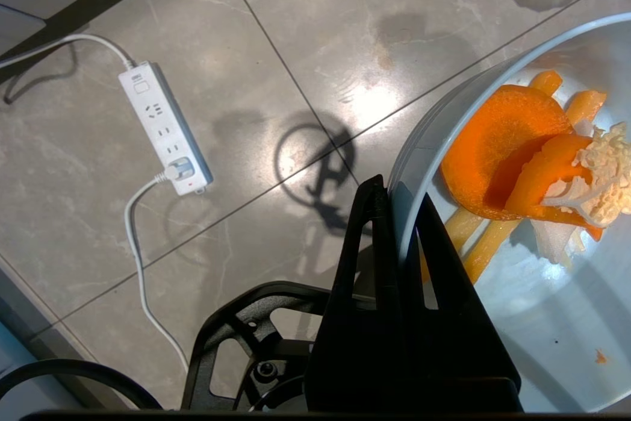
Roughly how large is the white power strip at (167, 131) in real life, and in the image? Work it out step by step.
Physical size ≈ 21.7 cm
Endpoints: (135, 66), (198, 191)
Size in pixels = √((198 - 135)² + (191 - 66)²) = 140 px
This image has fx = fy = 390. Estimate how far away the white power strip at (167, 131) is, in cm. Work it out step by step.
Depth = focal length × physical size / size in pixels = 390 × 21.7 / 140 = 60.5 cm
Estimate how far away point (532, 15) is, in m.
0.67
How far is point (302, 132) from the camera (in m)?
0.68
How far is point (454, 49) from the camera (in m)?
0.67
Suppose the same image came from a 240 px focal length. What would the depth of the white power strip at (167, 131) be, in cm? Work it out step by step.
Depth = focal length × physical size / size in pixels = 240 × 21.7 / 140 = 37.2 cm
